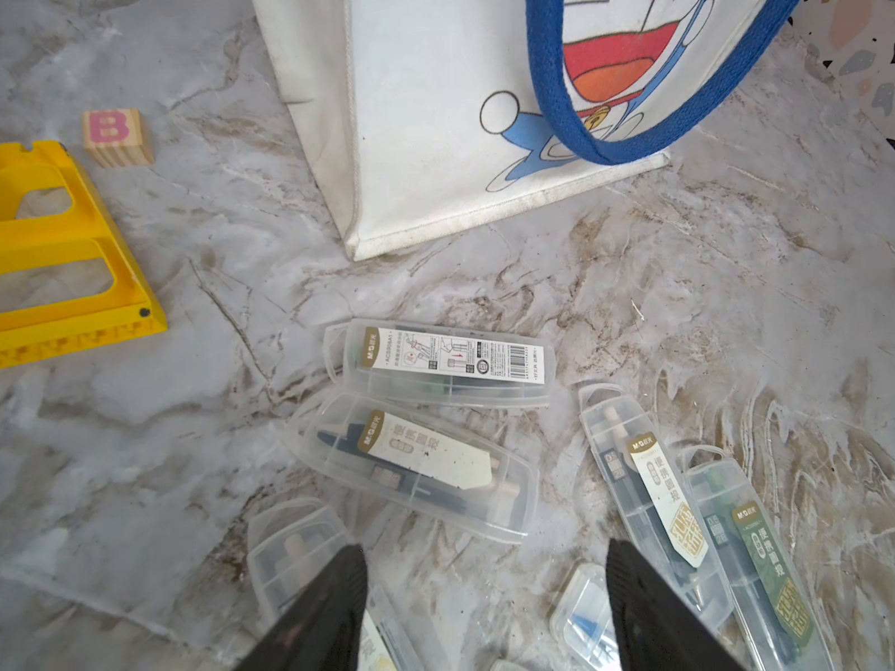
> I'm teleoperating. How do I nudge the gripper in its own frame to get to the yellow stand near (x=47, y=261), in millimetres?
left: 248; up: 34; forward: 146
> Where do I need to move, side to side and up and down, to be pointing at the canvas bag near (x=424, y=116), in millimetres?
left: 35; up: 100
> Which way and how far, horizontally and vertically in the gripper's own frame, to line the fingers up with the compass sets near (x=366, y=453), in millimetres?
left: 69; down: 56
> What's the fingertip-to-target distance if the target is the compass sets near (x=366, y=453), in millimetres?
135
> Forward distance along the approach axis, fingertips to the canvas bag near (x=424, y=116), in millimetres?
167
